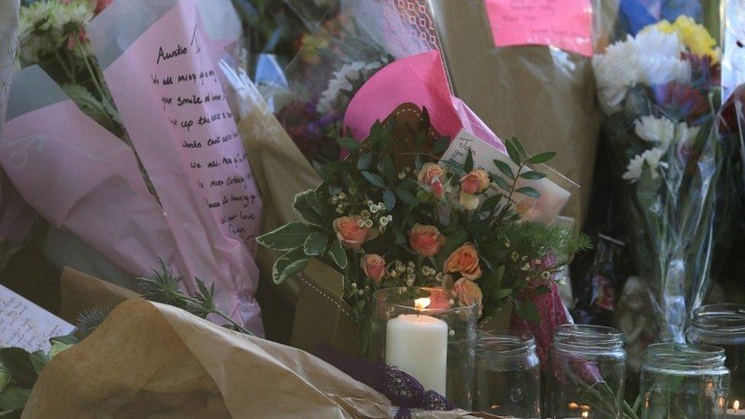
the pink wrapping paper at (x=419, y=91) / the clear plastic wrap at (x=665, y=157) distance (cm) ... 35
range to the bouquet of flowers at (x=424, y=224) (cm) ... 144
farther of the spot at pixel (x=514, y=86) and the purple lace ribbon at (x=388, y=383) ... spot at pixel (x=514, y=86)
the clear plastic wrap at (x=665, y=157) distance to camera (cm) ... 171
the pink wrapping paper at (x=419, y=91) z distance from camera (cm) ... 150
the spot at pixel (x=266, y=17)-the glass jar at (x=427, y=339) closer to camera ... glass jar at (x=427, y=339)
the small gift tag at (x=524, y=203) z-depth (cm) ... 144
measured depth of the spot at pixel (x=206, y=227) (cm) ... 150
